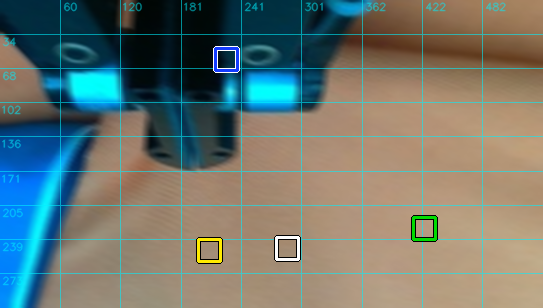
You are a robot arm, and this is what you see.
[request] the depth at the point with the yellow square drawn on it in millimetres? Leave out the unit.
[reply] 180
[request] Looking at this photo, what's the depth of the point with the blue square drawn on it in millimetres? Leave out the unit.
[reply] 76
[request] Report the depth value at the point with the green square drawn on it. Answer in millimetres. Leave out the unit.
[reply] 180
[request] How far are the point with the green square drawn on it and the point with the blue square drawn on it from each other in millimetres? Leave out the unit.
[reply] 130
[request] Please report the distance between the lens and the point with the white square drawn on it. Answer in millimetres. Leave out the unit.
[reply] 183
